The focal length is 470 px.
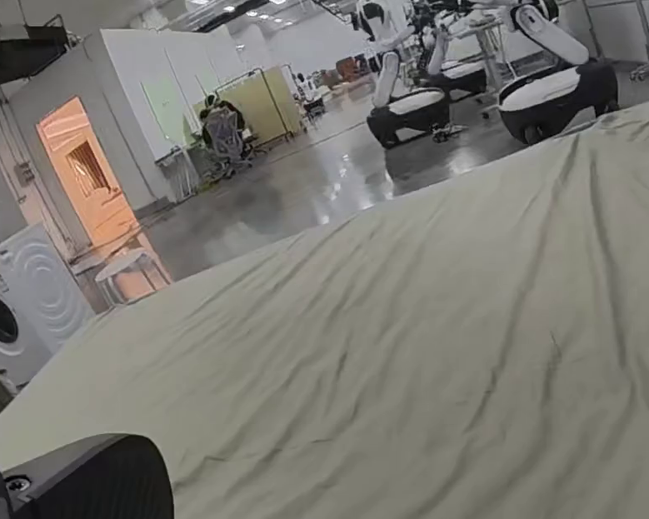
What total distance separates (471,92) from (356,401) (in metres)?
4.904

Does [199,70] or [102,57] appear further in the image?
[199,70]

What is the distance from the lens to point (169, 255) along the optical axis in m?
4.754

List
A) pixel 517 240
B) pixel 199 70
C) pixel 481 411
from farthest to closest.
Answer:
pixel 199 70 > pixel 517 240 > pixel 481 411

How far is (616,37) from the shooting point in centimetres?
313.9

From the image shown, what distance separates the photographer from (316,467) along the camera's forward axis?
47.1 centimetres

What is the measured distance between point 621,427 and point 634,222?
0.361 m

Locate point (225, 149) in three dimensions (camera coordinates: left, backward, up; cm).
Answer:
(164.1, -749.3, 172.8)

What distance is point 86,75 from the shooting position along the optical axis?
6.977m

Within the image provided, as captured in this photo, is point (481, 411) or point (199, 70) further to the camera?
point (199, 70)

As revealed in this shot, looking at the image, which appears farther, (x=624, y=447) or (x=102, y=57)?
(x=102, y=57)

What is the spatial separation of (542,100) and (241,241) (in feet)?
8.423

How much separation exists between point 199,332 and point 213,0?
8.294 metres

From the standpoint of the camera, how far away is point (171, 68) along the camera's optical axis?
314.55 inches

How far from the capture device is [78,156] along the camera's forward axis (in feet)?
25.071

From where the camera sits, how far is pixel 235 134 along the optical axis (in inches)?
293.07

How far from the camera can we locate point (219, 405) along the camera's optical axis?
2.192 ft

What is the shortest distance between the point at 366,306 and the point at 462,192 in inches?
16.53

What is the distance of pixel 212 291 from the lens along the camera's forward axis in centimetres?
116.6

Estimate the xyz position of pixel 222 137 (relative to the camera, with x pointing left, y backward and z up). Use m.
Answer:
(1.684, -7.431, 1.919)

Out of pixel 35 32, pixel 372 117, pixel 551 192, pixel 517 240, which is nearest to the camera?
pixel 517 240

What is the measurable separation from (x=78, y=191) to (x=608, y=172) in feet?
28.178

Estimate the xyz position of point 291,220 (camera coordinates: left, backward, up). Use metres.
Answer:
(0.265, -3.724, 0.302)
